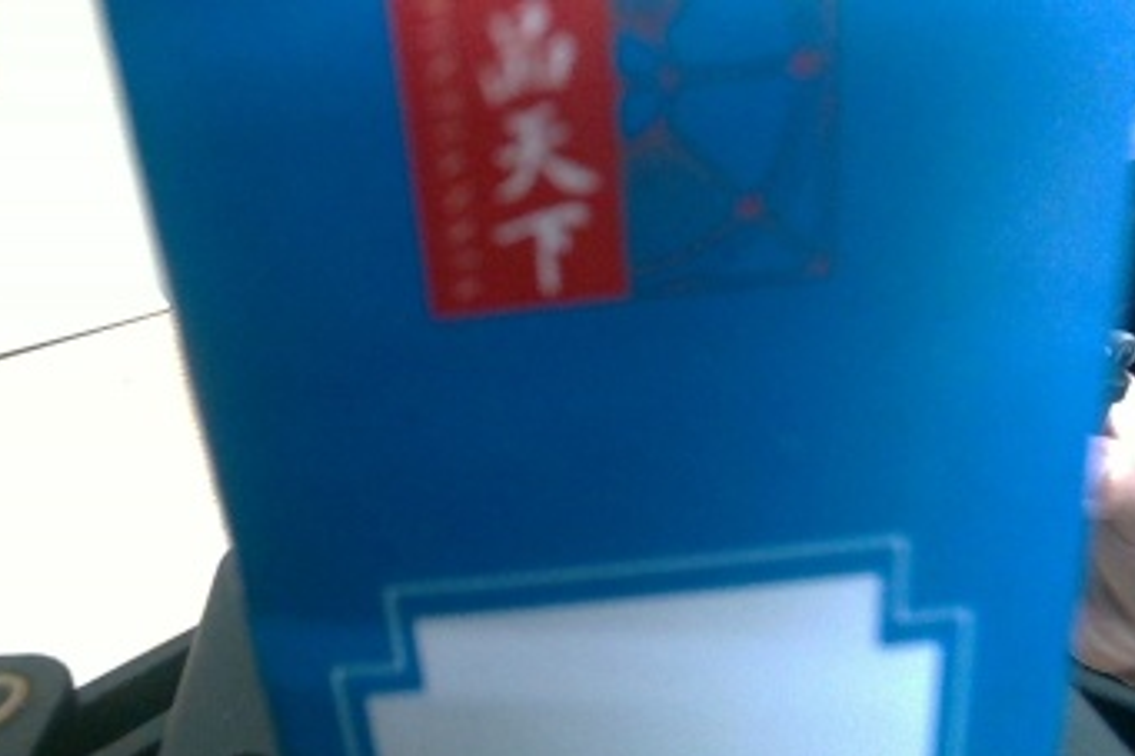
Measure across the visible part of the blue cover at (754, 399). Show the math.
Actual size ≈ 5.3 cm
Edge pixels: (198, 399), (1103, 399)
Size in pixels = 1103 - 198 = 905 px
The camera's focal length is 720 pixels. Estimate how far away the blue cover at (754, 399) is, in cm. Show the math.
Depth = focal length * actual size / size in pixels = 720 * 5.3 / 905 = 4.2 cm
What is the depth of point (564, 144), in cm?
3.8
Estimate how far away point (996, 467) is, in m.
0.042
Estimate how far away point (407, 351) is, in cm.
4.1
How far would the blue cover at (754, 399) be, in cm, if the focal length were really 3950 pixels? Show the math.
Depth = focal length * actual size / size in pixels = 3950 * 5.3 / 905 = 23.1 cm
